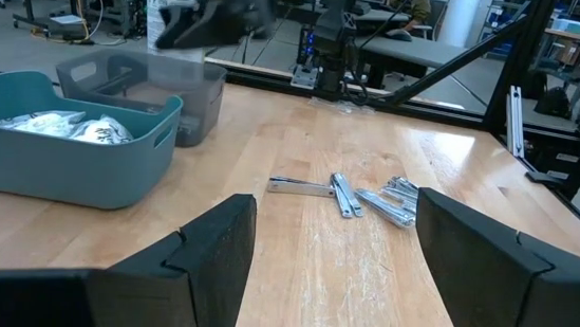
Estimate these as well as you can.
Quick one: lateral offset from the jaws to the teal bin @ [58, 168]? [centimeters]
left 22.4
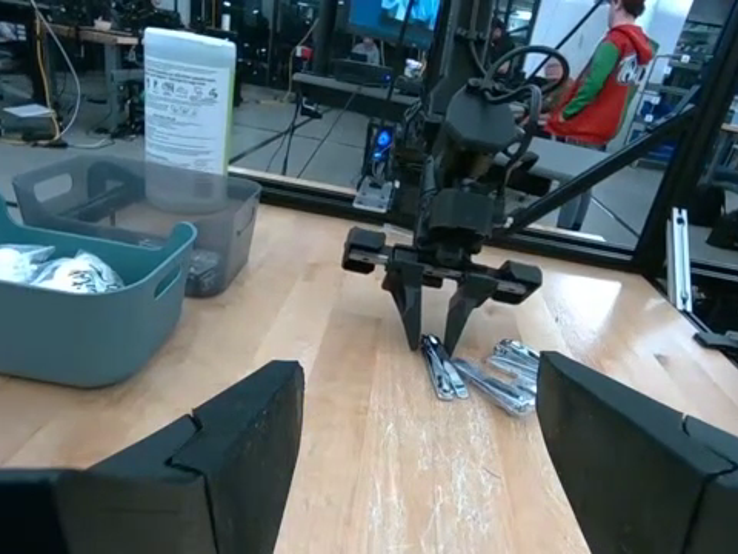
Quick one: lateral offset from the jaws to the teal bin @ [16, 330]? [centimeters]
left 22.4
